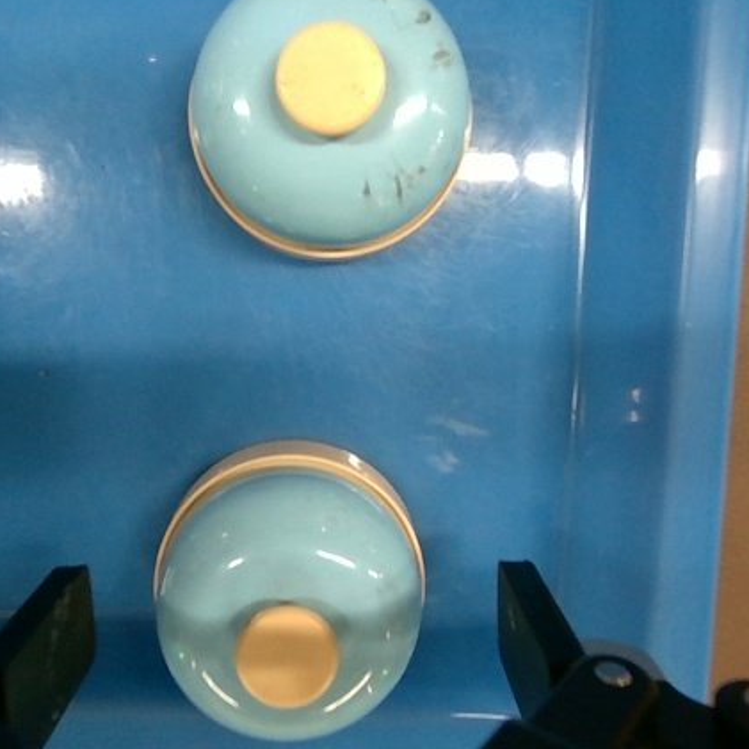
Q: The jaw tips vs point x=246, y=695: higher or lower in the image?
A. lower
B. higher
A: B
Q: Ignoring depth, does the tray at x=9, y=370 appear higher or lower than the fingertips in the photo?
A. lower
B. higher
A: B
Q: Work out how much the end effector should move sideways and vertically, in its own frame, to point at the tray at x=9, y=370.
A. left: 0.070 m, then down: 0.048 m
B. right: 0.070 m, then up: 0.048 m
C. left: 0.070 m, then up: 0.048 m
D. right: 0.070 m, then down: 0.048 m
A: C
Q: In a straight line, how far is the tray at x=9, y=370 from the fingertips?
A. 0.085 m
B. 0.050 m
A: A
